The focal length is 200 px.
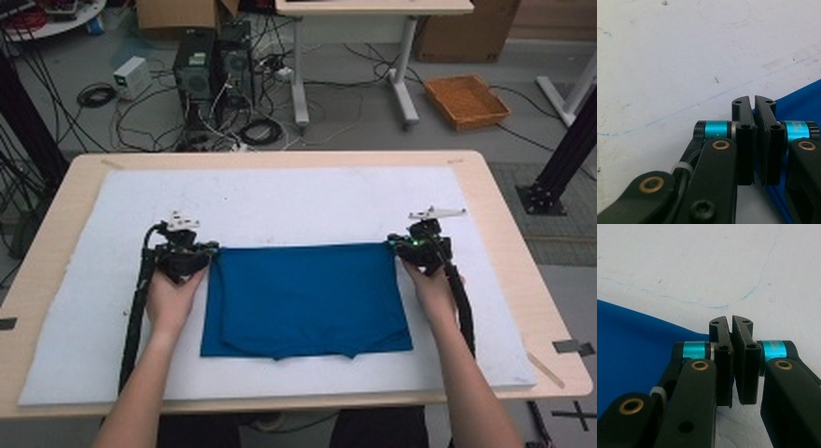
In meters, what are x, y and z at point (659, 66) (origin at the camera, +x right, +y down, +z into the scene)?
(-0.035, -0.033, 0.151)

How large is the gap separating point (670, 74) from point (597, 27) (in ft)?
0.258

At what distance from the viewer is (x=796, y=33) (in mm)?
171

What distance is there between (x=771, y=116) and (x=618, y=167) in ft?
0.277

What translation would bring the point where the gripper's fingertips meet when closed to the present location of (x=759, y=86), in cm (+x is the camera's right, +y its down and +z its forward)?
(1.2, -2.0, 3.1)

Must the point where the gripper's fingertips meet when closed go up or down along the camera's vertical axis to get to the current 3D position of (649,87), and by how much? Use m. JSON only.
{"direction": "up", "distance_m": 0.019}

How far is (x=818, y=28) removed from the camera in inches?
6.88

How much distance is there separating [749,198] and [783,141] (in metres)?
0.043

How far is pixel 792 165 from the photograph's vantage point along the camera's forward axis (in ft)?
0.225

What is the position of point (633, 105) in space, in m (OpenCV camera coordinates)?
(-0.047, -0.004, 0.134)

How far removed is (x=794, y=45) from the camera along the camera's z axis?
16.3 cm

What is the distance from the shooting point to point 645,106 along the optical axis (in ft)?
0.437

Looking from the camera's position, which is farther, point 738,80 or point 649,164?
point 738,80

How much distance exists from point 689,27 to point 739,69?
6.1 centimetres

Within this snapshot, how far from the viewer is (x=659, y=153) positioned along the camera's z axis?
117 mm

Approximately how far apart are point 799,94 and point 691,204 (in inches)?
4.09

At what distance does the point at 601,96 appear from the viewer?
0.138 m

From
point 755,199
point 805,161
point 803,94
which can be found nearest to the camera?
point 805,161

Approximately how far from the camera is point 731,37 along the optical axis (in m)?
0.167

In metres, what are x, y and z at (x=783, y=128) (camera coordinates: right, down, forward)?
(0.029, 0.006, 0.076)

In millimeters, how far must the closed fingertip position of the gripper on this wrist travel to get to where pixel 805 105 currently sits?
42

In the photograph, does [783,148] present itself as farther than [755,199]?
No

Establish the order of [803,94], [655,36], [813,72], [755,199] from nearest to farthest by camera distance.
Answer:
1. [755,199]
2. [803,94]
3. [813,72]
4. [655,36]

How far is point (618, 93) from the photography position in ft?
0.455

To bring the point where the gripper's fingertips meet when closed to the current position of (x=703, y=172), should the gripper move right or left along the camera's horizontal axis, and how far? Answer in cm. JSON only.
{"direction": "left", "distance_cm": 2.5}

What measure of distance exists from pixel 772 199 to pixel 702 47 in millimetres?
120

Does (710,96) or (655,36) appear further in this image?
(655,36)
